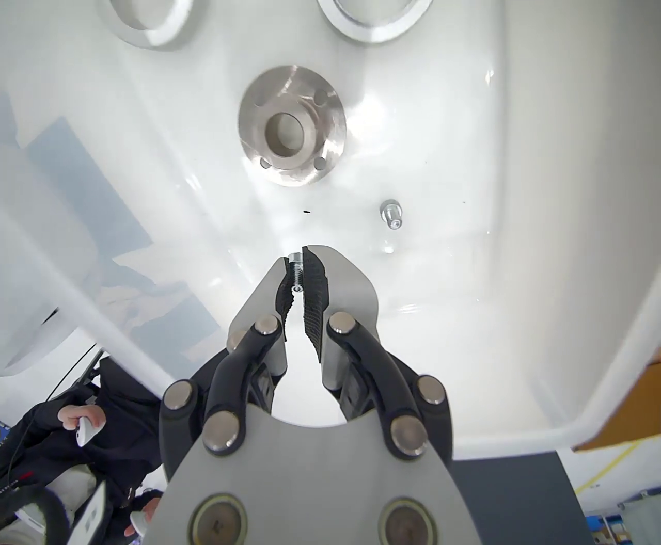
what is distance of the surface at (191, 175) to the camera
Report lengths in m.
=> 0.153 meters.
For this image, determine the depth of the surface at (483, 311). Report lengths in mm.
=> 191 millimeters.
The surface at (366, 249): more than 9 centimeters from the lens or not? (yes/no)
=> Yes.
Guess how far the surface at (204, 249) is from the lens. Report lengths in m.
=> 0.185 meters.
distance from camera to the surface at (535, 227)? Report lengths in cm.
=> 14.6 centimeters.
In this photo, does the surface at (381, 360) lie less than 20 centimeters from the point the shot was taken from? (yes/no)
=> Yes.
